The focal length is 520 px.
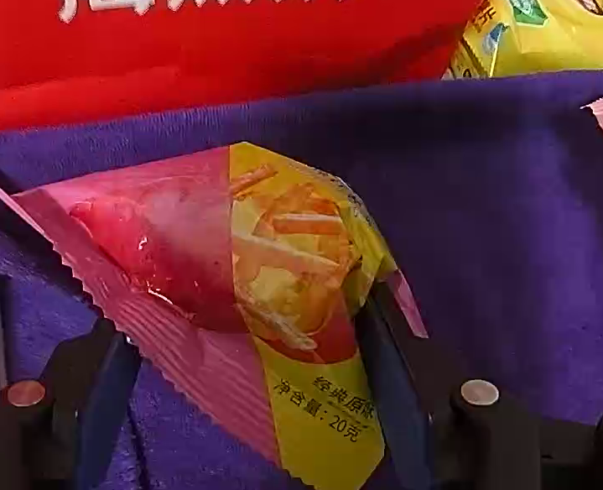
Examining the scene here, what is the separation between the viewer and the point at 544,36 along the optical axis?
8.90 inches

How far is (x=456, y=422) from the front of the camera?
74 millimetres

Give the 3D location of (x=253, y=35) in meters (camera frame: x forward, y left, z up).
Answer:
(0.158, 0.015, 0.068)

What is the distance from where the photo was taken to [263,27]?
15.6 cm

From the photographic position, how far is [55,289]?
0.15 meters

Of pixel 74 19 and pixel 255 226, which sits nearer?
pixel 255 226

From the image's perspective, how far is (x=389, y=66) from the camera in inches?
7.51

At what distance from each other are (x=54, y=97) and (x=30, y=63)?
1.7 centimetres

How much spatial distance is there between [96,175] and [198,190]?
0.086 ft

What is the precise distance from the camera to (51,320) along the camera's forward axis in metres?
0.15

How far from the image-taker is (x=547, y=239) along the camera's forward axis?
0.21 m

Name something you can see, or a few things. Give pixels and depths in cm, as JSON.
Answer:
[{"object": "pink-and-yellow chip packet", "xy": [252, 277], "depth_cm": 9.8}]

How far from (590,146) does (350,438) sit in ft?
0.69

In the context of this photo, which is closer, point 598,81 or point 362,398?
point 362,398

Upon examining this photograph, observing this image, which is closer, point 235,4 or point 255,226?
point 255,226

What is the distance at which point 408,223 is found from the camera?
0.667ft

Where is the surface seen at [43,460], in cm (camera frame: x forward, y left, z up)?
(6.4, 3.6, -3.3)

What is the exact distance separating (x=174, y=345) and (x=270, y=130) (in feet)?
0.35
